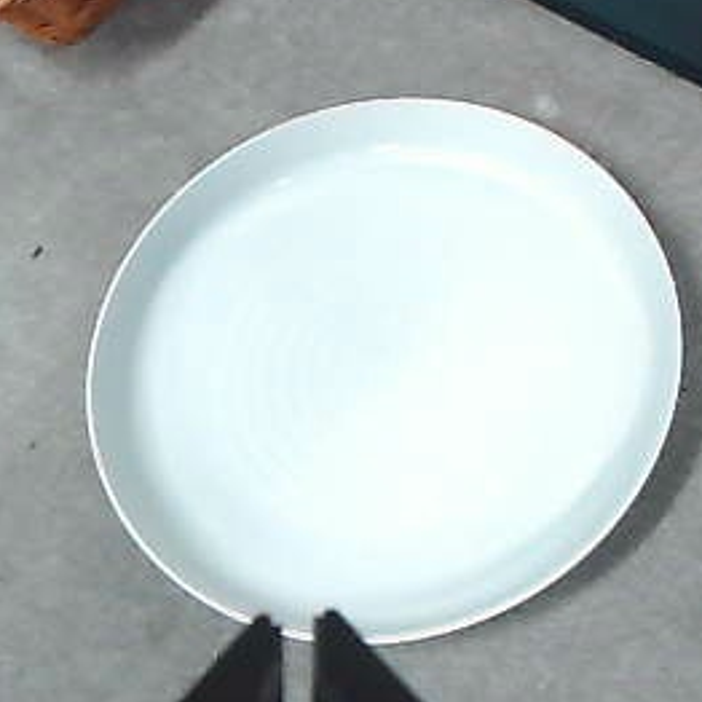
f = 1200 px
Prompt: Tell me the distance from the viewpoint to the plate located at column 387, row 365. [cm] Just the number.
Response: 38.7

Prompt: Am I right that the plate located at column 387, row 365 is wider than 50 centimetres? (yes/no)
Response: No.

